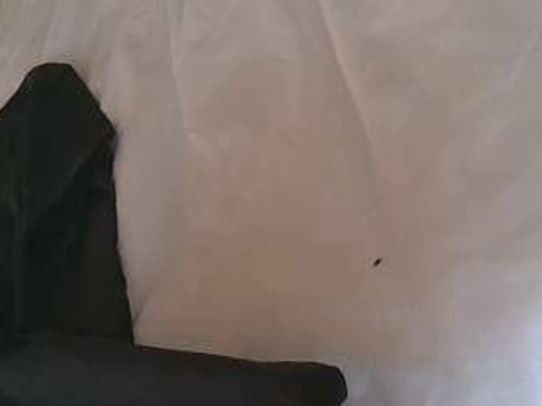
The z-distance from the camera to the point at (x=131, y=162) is 0.440 m.
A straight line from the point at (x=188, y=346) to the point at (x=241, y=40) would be 0.185 m long.
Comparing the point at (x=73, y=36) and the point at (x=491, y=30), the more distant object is the point at (x=73, y=36).
